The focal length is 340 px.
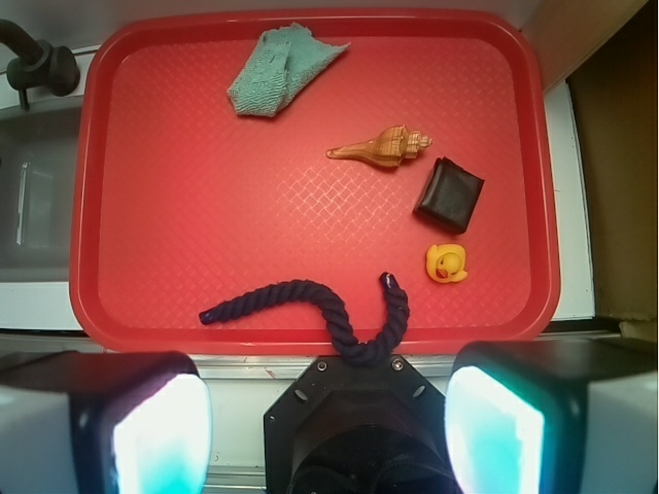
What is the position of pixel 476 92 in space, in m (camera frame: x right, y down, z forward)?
(0.151, -0.148, 0.304)

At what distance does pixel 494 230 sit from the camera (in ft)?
0.954

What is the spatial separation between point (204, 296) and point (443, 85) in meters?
0.286

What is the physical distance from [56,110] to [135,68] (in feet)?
0.313

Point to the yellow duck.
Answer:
(447, 263)

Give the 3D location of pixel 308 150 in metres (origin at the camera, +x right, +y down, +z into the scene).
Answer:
(-0.004, -0.090, 0.300)

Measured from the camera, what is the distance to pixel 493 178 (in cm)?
29.5

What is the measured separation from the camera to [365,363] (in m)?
0.257

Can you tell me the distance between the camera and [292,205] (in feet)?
0.970

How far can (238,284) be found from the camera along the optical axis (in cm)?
29.0

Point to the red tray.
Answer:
(283, 247)

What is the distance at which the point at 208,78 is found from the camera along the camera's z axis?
30.8 cm

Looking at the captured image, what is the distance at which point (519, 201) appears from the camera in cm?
29.3

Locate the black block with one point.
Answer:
(449,199)

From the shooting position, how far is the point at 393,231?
292mm

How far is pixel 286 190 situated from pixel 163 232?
0.114m

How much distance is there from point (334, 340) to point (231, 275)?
0.103 meters
